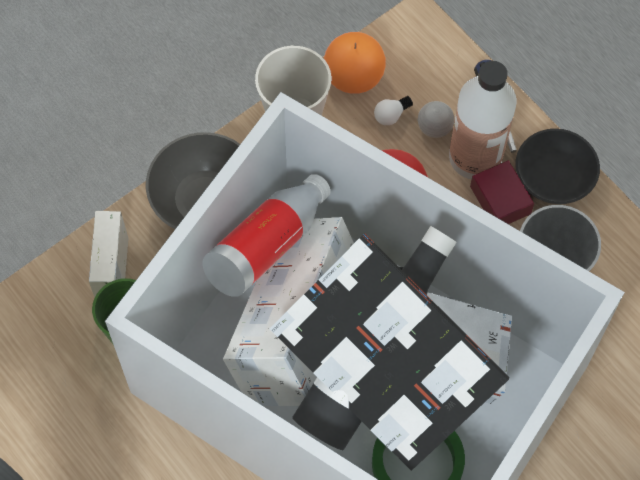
### Which is further into the scene, the surface at x=552, y=161 or the surface at x=244, y=95?
the surface at x=244, y=95

### How far does the bottle at pixel x=264, y=236 lie from the point of view of this shot?
153 cm

### distance camera the ball at pixel x=436, y=119
174 cm

### quick q: the book at pixel x=389, y=352 under 100 cm from the cam? Write 1 for yes and 0 for no.
0

